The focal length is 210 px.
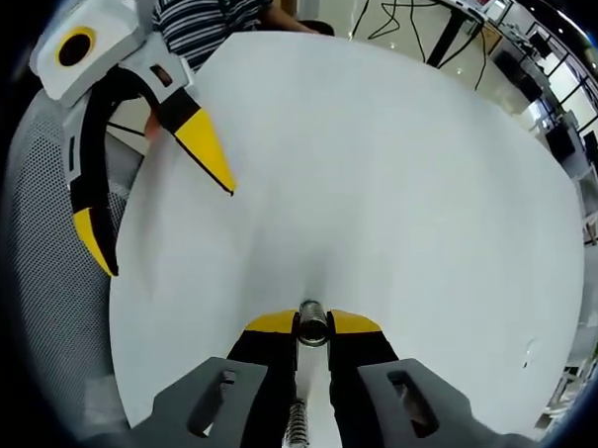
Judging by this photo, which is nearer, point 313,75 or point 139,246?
point 139,246

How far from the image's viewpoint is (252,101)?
19.2 cm

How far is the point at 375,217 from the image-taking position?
6.43 inches

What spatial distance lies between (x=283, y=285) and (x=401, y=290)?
9.5 cm

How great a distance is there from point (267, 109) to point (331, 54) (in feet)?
0.464

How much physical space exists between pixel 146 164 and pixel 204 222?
106 mm

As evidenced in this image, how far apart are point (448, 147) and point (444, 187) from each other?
58 millimetres

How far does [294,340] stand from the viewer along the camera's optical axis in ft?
0.269

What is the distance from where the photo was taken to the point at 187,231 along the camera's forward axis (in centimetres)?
15.9

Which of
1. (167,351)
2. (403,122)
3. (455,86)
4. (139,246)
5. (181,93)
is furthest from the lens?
(455,86)

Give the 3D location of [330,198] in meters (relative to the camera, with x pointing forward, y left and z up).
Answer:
(0.167, -0.025, 0.021)

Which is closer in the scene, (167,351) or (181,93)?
(181,93)

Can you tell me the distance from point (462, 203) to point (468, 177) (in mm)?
39

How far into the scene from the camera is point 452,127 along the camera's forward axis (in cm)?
19.3

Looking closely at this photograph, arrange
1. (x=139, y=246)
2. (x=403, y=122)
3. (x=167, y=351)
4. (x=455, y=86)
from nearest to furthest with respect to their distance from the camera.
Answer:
(x=167, y=351) < (x=139, y=246) < (x=403, y=122) < (x=455, y=86)

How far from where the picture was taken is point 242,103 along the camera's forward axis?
0.191 m

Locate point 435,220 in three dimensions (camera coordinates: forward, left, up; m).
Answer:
(0.164, -0.125, 0.003)

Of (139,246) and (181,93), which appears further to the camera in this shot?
(139,246)

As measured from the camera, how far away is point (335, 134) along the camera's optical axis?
0.182 metres

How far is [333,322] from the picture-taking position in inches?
3.67

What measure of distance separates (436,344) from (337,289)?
0.114 m

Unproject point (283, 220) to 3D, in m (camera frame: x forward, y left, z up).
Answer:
(0.162, 0.012, 0.003)

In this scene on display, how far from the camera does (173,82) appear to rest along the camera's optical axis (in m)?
0.081
